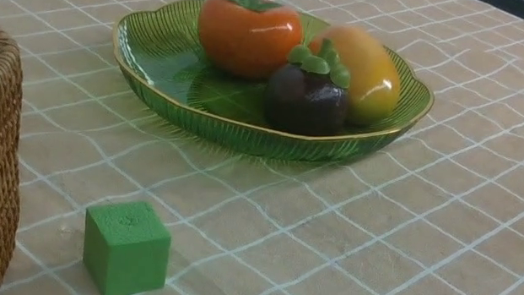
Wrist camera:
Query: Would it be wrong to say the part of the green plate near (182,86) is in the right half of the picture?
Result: Yes
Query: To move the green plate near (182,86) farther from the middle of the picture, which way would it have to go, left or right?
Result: Left
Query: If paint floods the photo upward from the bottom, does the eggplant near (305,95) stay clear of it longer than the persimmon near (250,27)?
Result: No
